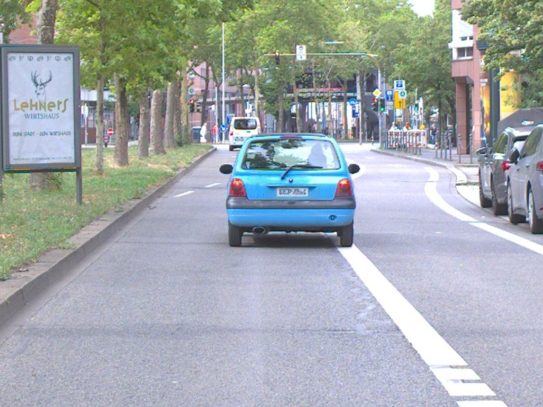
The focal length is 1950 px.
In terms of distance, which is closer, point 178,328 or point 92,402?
point 92,402

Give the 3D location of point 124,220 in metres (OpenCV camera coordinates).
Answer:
(-2.01, 0.23, 26.59)

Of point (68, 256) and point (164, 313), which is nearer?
point (164, 313)

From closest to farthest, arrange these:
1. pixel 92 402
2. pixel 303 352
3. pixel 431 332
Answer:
pixel 92 402
pixel 303 352
pixel 431 332

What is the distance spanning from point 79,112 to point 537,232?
761cm

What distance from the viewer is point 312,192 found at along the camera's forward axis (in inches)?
907

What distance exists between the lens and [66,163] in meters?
30.3

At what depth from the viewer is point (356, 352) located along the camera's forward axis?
1302cm

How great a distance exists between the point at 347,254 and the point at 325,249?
660 mm

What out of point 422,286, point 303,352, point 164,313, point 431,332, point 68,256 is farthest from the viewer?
point 68,256

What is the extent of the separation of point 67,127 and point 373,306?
48.5 feet

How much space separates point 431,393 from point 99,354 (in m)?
2.59

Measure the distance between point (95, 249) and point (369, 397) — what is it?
10620mm

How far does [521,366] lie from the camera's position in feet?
40.2

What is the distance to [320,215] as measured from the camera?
23037 mm

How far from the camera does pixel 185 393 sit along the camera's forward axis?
1089 centimetres

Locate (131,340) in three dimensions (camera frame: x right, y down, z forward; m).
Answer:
(-0.98, 0.95, 13.53)

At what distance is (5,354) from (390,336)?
293 cm

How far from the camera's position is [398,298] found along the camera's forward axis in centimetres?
1708

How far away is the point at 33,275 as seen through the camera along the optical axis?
1726cm

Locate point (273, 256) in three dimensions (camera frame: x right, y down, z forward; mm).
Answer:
(25, 596, 22303)

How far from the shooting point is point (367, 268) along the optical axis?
20.5 m
